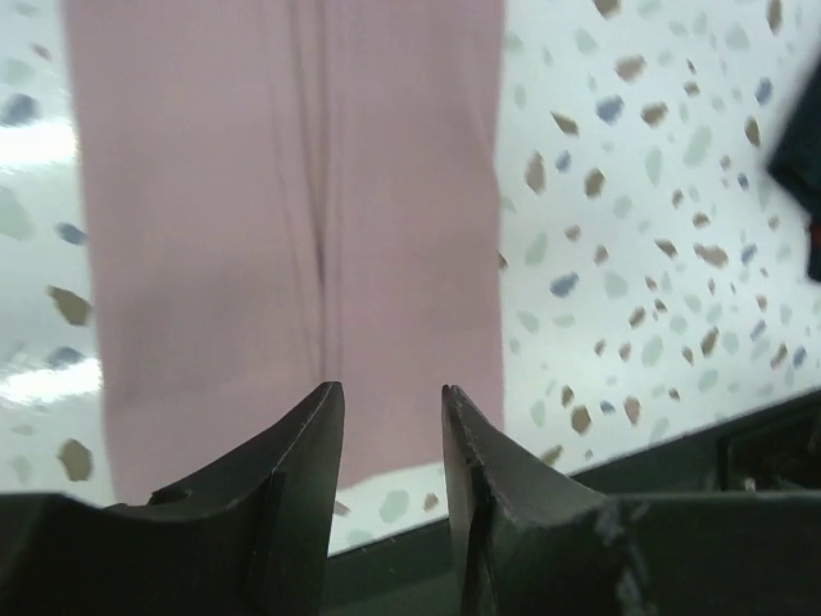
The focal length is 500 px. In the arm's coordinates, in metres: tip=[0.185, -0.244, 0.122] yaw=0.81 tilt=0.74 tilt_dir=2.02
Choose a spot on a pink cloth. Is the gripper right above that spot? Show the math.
Pink cloth: at (289, 179)
Going straight down, the gripper lands at: (332, 326)
Offset right in the picture ≈ -0.019 m
Offset up in the picture ≈ 0.073 m
Picture right, in the arm's axes = (cos(yaw), sin(yaw)) = (cos(0.81), sin(0.81)) = (0.689, 0.724)
Picture up, in the arm's axes = (-sin(yaw), cos(yaw)) = (-0.724, 0.689)
Move = offset right × picture right + offset up × picture up = -0.019 × (0.689, 0.724) + 0.073 × (-0.724, 0.689) = (-0.066, 0.037) m
Goal = tip + move = (0.185, -0.244) + (-0.066, 0.037) = (0.119, -0.207) m
Length of the move = √((-0.066)² + 0.037²) = 0.076 m
Lined up (within 0.02 m)? 0.076 ≥ 0.02, so no
